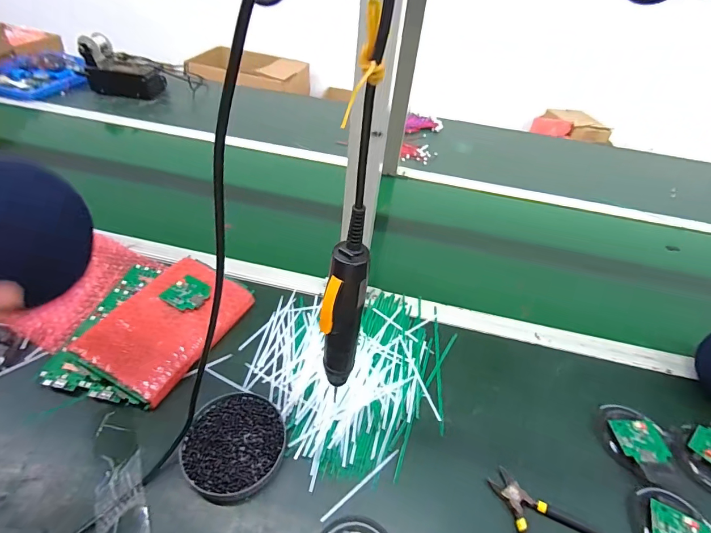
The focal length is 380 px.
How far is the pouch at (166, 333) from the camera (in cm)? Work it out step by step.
Opposite edges: (214, 270), (109, 380)
True size across the line of sight: about 21.6 cm
Size in the image = sqrt((214 - 109)^2 + (380 - 270)^2) = 152 px
Distance = focal length * true size / size in the image = 380 * 21.6 / 152 = 54.0 cm
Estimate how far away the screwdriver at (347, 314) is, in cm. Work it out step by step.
Opposite edges: (362, 243), (338, 387)
True size across the line of sight: about 13.5 cm
Size in the image = sqrt((362 - 338)^2 + (387 - 243)^2) = 146 px
Distance = focal length * true size / size in the image = 380 * 13.5 / 146 = 35.1 cm
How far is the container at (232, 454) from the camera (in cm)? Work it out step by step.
Opposite edges: (232, 393), (232, 504)
True size across the line of sight: about 12.9 cm
Size in the image = 504 - 393 = 111 px
Distance = focal length * true size / size in the image = 380 * 12.9 / 111 = 44.2 cm
